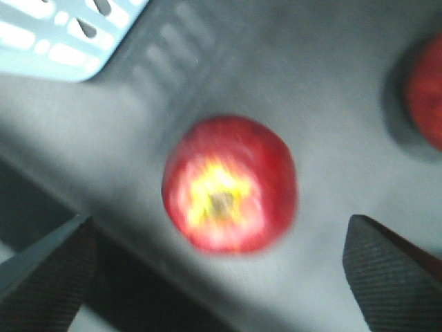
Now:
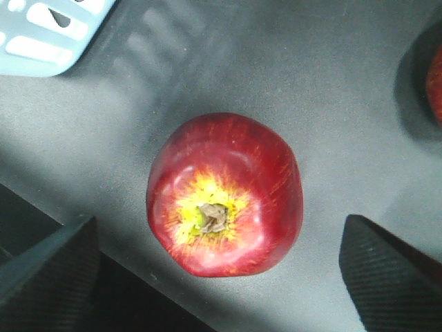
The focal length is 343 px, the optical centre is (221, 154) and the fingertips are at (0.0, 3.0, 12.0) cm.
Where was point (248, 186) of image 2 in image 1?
[252, 176]
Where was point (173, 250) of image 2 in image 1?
[186, 229]
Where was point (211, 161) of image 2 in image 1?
[220, 154]
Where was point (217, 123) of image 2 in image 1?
[225, 123]
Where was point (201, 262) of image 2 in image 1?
[210, 240]
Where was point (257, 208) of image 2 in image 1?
[259, 195]
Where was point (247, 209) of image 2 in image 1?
[250, 195]
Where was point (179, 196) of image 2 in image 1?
[192, 183]
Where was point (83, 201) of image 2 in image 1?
[101, 194]
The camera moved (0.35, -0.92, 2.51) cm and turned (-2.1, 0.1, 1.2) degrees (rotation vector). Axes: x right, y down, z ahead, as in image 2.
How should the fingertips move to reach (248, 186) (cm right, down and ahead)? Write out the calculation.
Match in image 1: (252, 176)
Lens distortion: small
With the camera's turn undone = (252, 176) rotated by (2.1, -0.1, -1.2) degrees = (252, 163)
Shift in y = 163 - 186 = -23 px
Pixels from centre = 163 - 154 = 9 px
Depth = (focal length × move down - pixels from centre × move ahead) / shift = (343 × (-0.92) - 9 × 2.51) / (-23) = (-315.56 - 22.59) / (-23) = -338.15 / (-23) = 14.7 cm
Right of the camera = (x - centre x) × depth / focal length = (248 - 221) × 14.7 / 343 = 1.2 cm
Down from the camera = (y - centre y) × depth / focal length = (186 - 154) × 14.7 / 343 = 1.4 cm
Offset = (right, down, depth) - fingertips = (1.2, 1.4, 14.7) - (0.0, 3.0, 12.0) = (1.2, -1.6, 2.7) cm
Between the fingers? no
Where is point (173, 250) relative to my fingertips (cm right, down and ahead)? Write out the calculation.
Match in image 1: (186, 229)
Lens distortion: small
With the camera's turn undone = (186, 229) rotated by (2.1, -0.1, -1.2) degrees = (187, 217)
Shift in y = 217 - 250 = -33 px
Pixels from centre = 217 - 154 = 63 px
Depth = (focal length × move down - pixels from centre × move ahead) / shift = (343 × (-0.92) - 63 × 2.51) / (-33) = (-315.56 - 158.13) / (-33) = -473.69 / (-33) = 14.4 cm
Right of the camera = (x - centre x) × depth / focal length = (173 - 221) × 14.4 / 343 = -2.0 cm
Down from the camera = (y - centre y) × depth / focal length = (250 - 154) × 14.4 / 343 = 4.0 cm
Offset = (right, down, depth) - fingertips = (-2.0, 4.0, 14.4) - (0.0, 3.0, 12.0) = (-2.0, 1.0, 2.4) cm
Between the fingers? no
